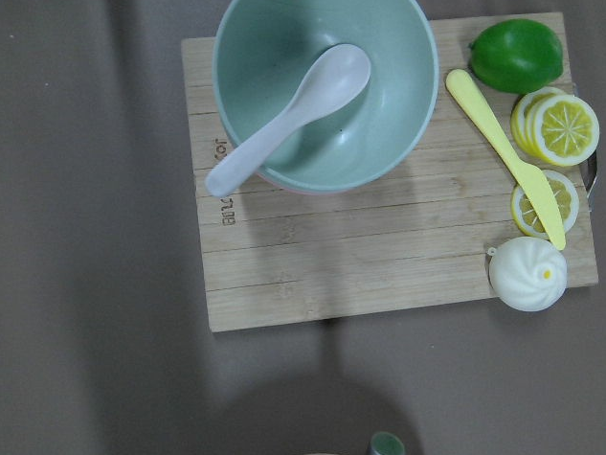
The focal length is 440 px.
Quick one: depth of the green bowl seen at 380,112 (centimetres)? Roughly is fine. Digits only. 30
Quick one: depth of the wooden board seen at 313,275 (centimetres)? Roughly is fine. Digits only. 36
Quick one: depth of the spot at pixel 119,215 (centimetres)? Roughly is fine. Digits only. 36
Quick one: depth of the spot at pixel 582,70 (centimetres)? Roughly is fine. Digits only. 39
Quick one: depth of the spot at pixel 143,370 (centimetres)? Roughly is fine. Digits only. 36
